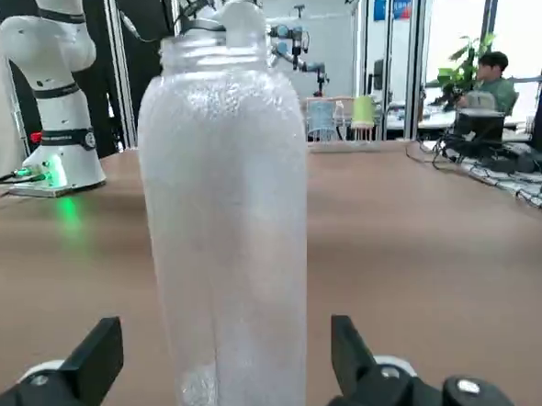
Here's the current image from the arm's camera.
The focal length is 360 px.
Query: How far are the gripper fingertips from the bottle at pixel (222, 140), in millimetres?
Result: The bottle at pixel (222, 140) is 78mm away.
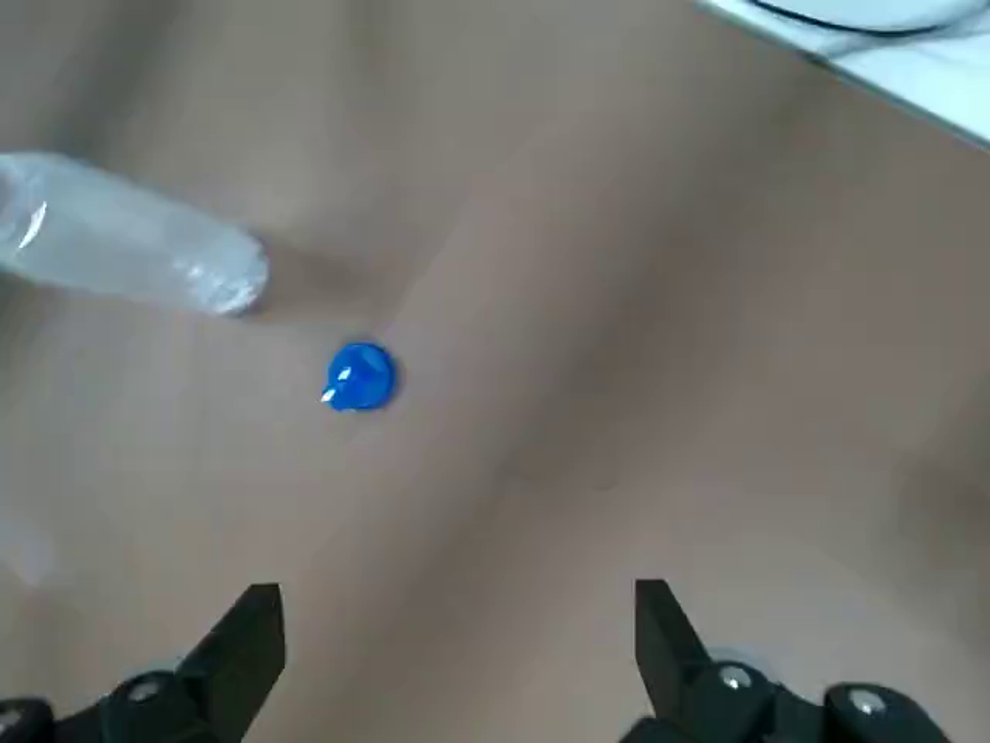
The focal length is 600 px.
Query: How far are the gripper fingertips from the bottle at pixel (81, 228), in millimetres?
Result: The bottle at pixel (81, 228) is 406mm away.
